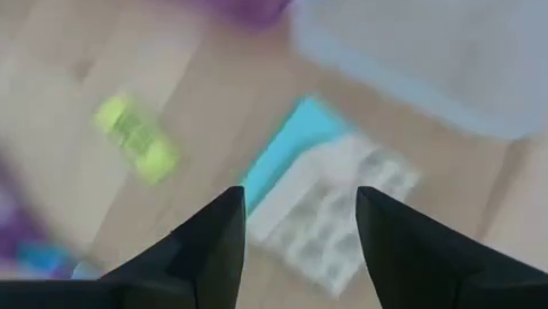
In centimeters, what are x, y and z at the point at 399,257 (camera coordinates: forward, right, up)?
(8.0, 2.7, -2.2)

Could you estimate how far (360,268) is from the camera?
20.3 centimetres

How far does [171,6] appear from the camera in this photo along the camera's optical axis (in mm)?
205

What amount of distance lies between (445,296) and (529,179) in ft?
0.611

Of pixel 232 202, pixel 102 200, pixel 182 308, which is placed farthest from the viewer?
pixel 102 200

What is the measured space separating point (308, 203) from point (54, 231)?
0.136 m

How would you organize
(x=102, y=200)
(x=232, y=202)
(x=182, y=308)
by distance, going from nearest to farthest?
1. (x=182, y=308)
2. (x=232, y=202)
3. (x=102, y=200)

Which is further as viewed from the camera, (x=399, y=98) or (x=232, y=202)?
(x=399, y=98)

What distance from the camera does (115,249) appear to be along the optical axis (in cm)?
19.8

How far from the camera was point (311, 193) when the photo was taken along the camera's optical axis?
0.630 ft

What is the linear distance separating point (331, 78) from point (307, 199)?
69mm

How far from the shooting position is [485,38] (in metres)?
0.210

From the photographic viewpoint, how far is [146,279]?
5.7cm

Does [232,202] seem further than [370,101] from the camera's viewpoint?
No

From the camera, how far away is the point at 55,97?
0.655 feet

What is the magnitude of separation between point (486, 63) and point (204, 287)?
0.686ft

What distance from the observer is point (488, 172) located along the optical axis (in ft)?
0.686

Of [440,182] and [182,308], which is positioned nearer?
[182,308]

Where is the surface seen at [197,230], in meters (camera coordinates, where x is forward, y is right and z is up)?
(0.077, -0.016, -0.016)

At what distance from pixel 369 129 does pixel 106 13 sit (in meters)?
0.161

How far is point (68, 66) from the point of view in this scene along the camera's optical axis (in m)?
0.201

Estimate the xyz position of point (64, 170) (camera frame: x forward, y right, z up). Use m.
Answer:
(0.198, -0.113, -0.009)

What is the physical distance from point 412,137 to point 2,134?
0.224m
